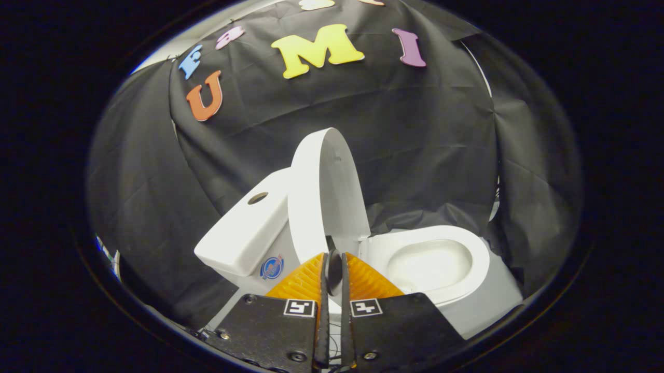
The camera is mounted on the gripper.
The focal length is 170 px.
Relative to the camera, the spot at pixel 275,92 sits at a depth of 68.0 centimetres.
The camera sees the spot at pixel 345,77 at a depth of 63.5 centimetres.
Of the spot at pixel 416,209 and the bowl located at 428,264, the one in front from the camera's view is the bowl located at 428,264.
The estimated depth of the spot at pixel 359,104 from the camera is 72.9 centimetres.
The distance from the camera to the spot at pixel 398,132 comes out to 81.1 centimetres.
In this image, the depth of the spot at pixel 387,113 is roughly 75.0 centimetres.
